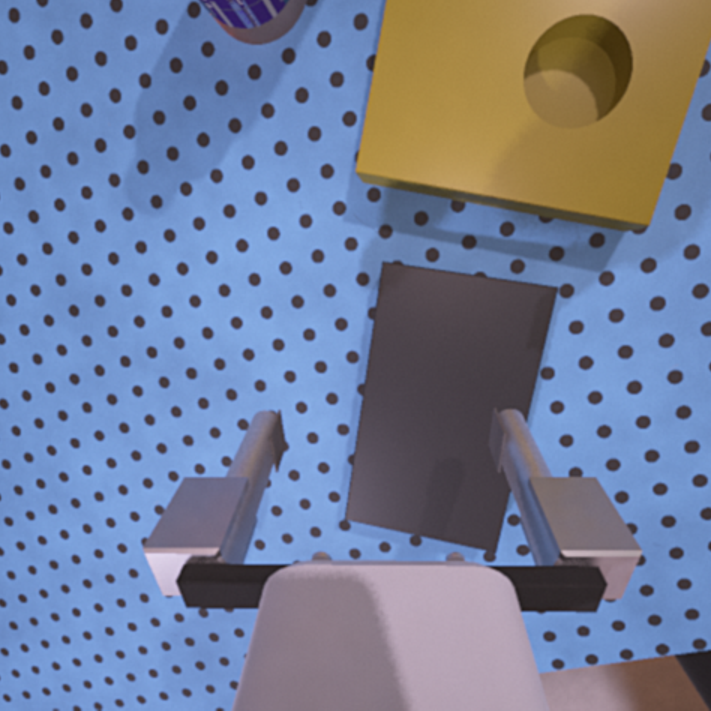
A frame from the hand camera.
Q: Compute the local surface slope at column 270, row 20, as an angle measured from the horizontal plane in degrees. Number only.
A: 89
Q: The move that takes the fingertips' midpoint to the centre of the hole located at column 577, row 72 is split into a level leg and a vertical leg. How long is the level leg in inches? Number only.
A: 6.8
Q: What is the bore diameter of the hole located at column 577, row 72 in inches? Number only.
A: 1.8
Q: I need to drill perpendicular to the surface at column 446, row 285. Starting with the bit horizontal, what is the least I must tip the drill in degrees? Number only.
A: 90
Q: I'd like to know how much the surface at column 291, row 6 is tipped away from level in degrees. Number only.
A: 90
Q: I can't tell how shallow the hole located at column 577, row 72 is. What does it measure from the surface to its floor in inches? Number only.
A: 0.7
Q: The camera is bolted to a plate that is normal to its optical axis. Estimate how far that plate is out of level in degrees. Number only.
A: 15
